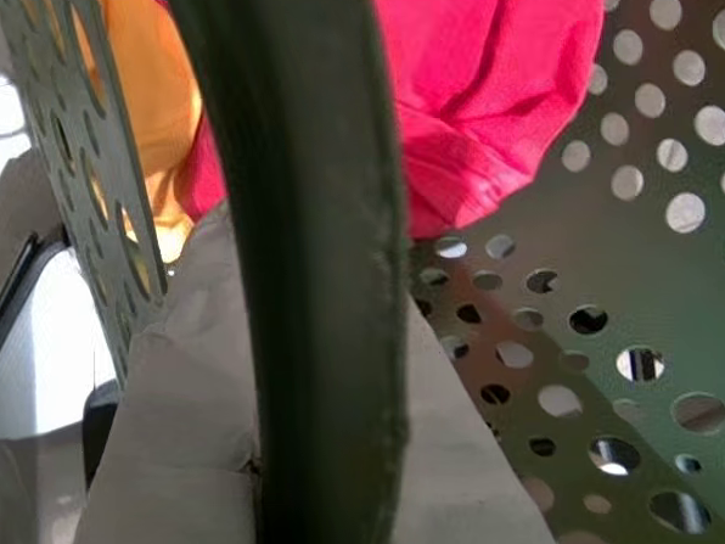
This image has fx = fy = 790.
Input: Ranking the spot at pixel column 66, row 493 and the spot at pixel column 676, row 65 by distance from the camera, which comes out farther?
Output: the spot at pixel column 66, row 493
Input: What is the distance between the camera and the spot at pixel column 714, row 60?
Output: 294mm
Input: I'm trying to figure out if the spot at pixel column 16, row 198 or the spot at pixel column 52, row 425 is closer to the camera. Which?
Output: the spot at pixel column 52, row 425
